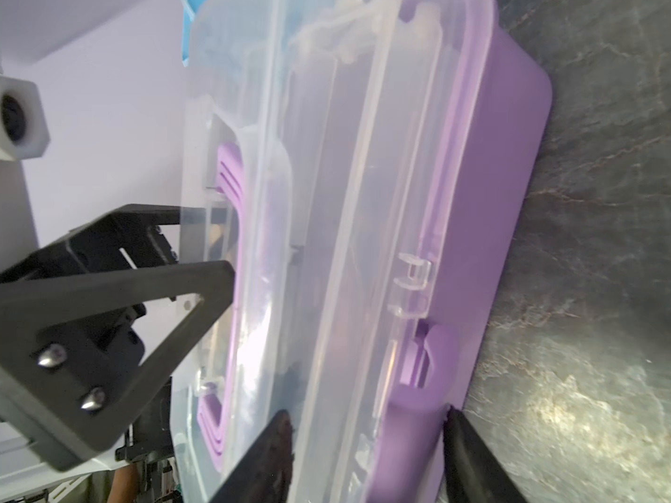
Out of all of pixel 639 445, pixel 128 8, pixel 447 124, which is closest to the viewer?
pixel 447 124

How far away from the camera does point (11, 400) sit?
0.349 ft

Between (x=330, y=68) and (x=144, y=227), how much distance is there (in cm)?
16.2

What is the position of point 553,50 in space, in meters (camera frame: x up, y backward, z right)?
(0.085, -0.135, 0.099)

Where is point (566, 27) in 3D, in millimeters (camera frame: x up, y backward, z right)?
(92, -130, 102)

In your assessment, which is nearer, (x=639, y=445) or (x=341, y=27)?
(x=341, y=27)

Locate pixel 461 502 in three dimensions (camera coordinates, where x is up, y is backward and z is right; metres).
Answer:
(-0.059, -0.077, 0.032)

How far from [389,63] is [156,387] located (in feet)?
0.44

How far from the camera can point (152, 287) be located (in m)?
0.13

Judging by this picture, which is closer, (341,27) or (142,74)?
(341,27)

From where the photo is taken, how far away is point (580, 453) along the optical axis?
0.13 m

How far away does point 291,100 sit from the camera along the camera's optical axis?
0.287 feet

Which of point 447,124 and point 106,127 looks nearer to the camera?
point 447,124

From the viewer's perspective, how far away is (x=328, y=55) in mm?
84

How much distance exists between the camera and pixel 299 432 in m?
0.09

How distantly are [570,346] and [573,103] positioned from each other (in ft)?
0.32

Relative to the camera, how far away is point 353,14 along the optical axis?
0.08m

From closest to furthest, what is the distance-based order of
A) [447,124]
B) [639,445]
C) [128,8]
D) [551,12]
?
[447,124] < [639,445] < [551,12] < [128,8]

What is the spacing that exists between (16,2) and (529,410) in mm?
794

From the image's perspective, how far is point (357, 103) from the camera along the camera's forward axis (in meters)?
0.08

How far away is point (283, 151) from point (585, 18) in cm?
14.1

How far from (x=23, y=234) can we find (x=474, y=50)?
200 mm

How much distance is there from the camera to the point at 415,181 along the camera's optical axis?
0.08 m
